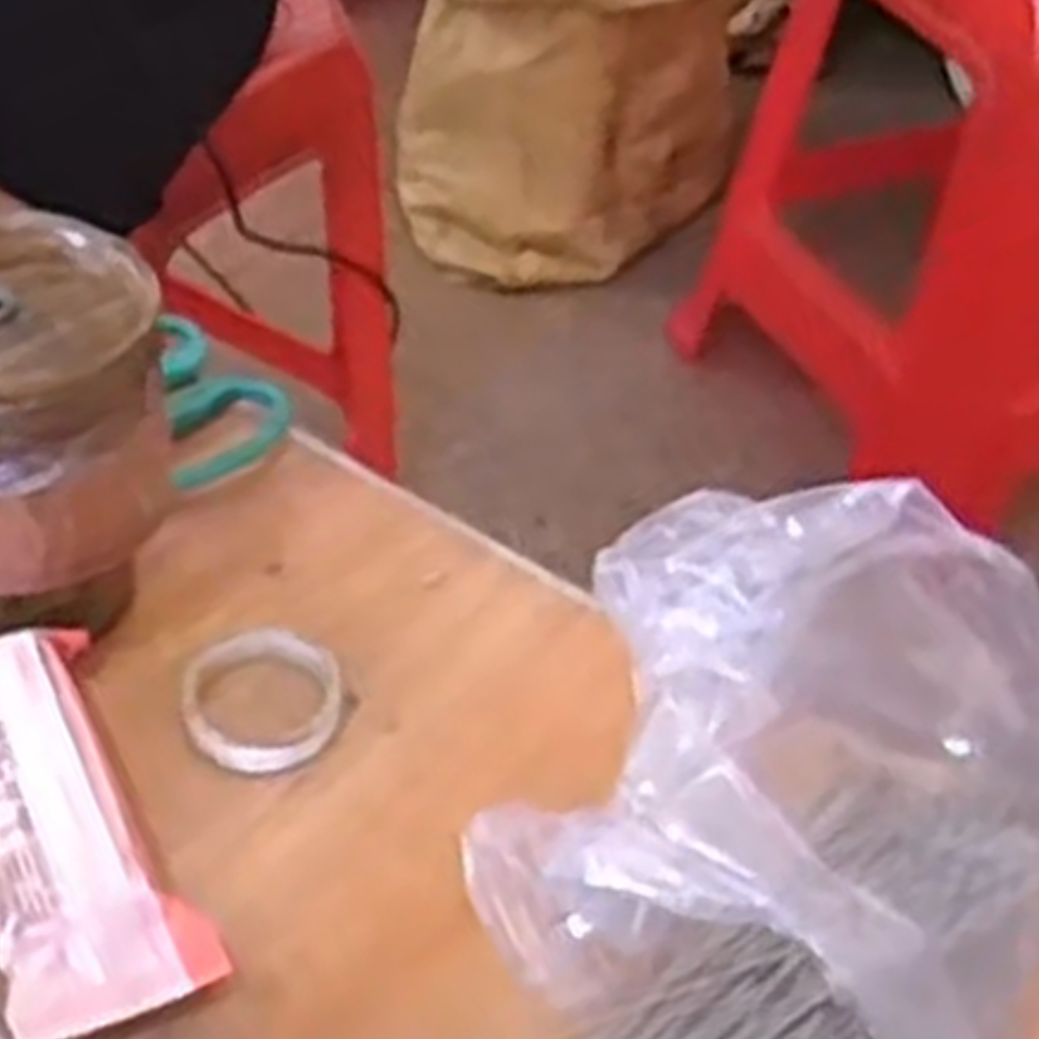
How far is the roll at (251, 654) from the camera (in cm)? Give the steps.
Endpoints: (180, 702), (346, 702)
Actual size ≈ 4.8 cm
Size in the image = 346 − 180 = 166 px
Focal length ≈ 1870 px
Distance from the camera = focal length × actual size ÷ size in the image = 1870 × 4.8 ÷ 166 = 54.1 cm
